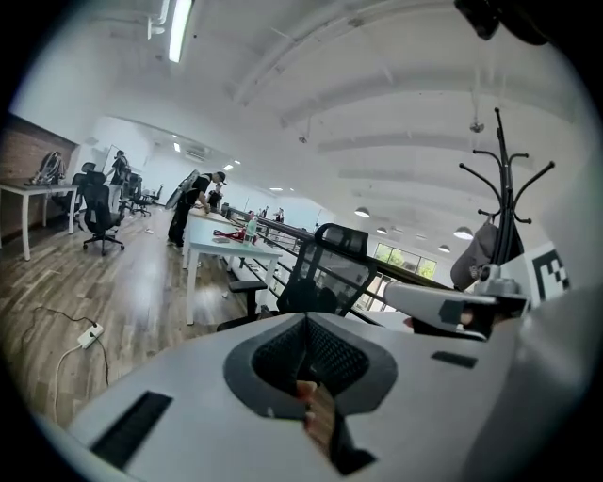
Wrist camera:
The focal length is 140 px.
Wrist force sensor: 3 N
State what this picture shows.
A fisheye view of a bright, open office with desks, black office chairs, a coat rack and a few people.
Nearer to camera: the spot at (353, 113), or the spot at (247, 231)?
The spot at (247, 231)
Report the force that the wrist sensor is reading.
The wrist force sensor reads 3 N.
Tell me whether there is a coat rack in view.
Yes, on the right.
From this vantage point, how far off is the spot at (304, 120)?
Approximately 8.8ft
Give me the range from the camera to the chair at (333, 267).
Approximately 2.8ft
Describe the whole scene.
The scene is a large white room with a curved ceiling, wood-look flooring and overhead lights. White tables and black office chairs are spread around, and a person in dark clothes leans over one of the tables. A black coat rack stands on the right, and a power strip lies on the floor at the left.
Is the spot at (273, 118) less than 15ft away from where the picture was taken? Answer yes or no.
Yes
